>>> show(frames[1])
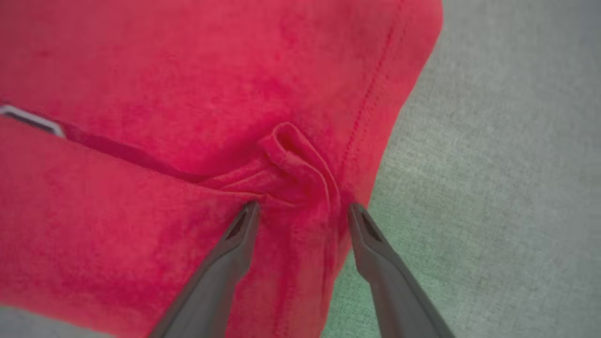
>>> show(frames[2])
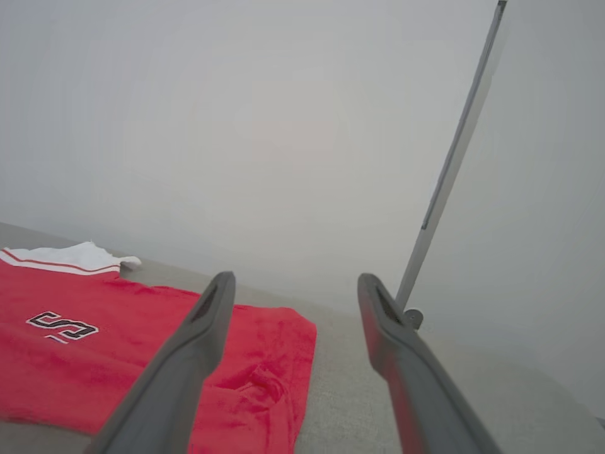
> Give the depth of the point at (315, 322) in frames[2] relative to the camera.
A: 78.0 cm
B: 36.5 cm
B
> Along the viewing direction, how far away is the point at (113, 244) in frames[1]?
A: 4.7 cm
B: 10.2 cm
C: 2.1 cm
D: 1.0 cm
B
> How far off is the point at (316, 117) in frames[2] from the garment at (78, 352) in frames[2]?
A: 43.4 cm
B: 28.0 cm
A
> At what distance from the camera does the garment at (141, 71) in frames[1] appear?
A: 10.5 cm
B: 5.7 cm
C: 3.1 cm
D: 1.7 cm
A
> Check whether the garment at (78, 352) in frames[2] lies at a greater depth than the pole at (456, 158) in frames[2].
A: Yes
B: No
B
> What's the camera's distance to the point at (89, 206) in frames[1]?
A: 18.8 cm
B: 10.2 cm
B
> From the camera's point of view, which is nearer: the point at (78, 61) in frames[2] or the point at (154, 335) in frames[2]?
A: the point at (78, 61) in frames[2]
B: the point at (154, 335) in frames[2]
B
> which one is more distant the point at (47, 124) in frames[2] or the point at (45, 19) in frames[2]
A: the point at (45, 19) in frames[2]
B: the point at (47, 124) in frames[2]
B
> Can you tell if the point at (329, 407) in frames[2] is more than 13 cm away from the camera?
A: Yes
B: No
A
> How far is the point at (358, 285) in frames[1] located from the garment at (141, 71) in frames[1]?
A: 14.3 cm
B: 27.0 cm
A
